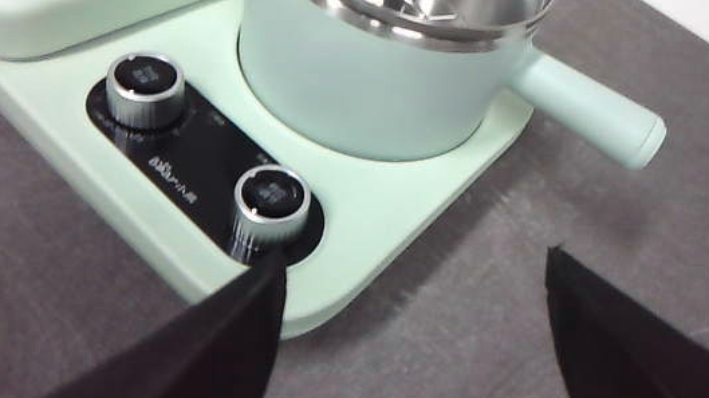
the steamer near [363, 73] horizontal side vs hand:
Left.
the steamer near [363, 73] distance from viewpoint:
10.9 inches.
